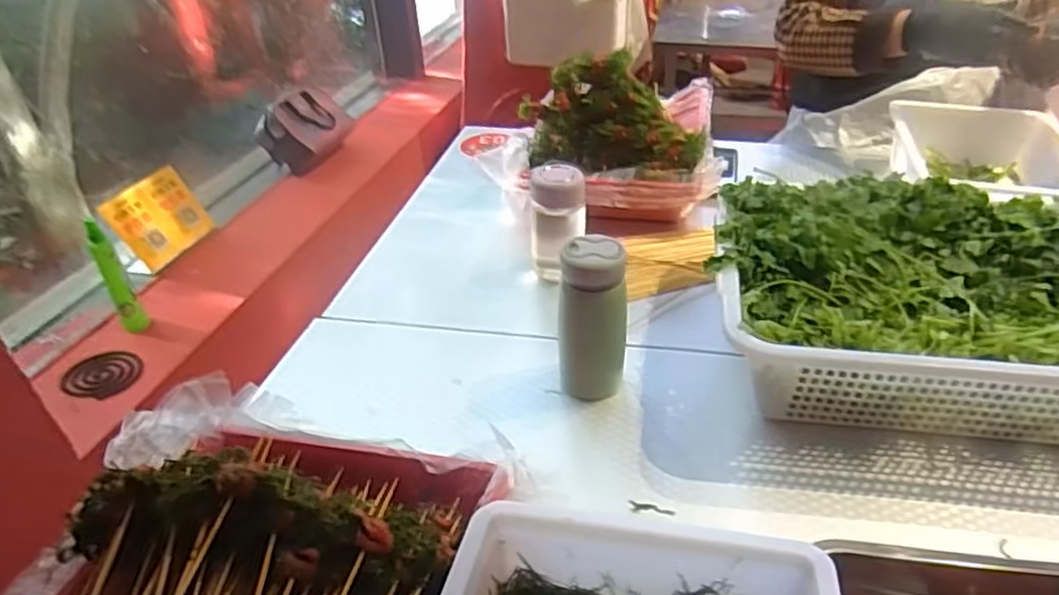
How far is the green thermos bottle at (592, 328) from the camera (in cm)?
66.3
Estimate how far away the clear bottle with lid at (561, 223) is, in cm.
82.7
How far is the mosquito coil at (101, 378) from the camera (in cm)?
110.9
